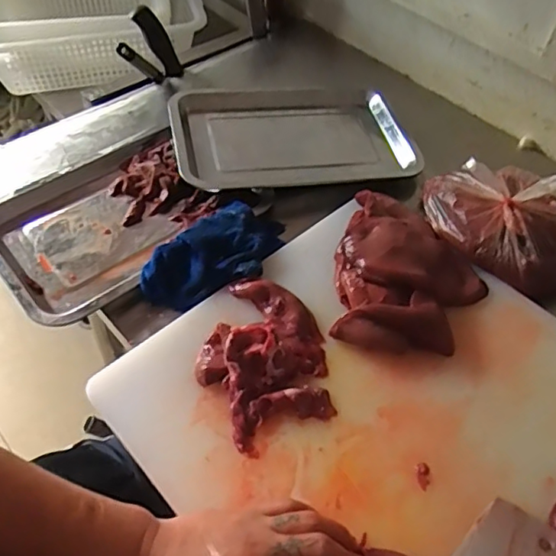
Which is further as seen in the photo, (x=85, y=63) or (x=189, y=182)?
(x=85, y=63)

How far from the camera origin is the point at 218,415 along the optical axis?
501mm

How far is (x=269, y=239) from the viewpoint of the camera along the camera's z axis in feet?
2.035

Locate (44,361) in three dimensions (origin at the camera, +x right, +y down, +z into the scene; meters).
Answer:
(-0.589, 0.211, 1.421)

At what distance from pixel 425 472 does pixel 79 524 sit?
27.4 centimetres

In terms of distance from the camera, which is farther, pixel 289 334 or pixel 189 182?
pixel 189 182

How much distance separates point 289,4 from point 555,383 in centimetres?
72.9

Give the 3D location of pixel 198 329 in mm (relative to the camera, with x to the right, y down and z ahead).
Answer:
(-78, 50, 550)

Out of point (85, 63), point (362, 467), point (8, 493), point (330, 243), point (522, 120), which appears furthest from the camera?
point (85, 63)

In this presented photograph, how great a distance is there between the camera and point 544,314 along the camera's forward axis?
1.902ft

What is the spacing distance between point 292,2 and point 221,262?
56.8 centimetres

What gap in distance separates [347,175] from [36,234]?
0.376m

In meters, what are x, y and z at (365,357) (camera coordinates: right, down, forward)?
(0.083, 0.075, 0.536)

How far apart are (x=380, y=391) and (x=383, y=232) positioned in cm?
17.1

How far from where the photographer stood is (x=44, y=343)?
1.413m

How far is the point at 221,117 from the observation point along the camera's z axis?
0.771m

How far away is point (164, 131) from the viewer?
0.728 m

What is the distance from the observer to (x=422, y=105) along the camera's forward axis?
0.852 meters

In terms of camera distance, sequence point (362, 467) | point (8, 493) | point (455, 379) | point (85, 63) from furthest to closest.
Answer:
point (85, 63) → point (455, 379) → point (362, 467) → point (8, 493)

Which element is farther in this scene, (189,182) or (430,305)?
(189,182)

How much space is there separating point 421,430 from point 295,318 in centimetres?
15.7

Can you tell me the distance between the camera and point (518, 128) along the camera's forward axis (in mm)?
787

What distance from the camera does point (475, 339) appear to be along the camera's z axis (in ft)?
1.821
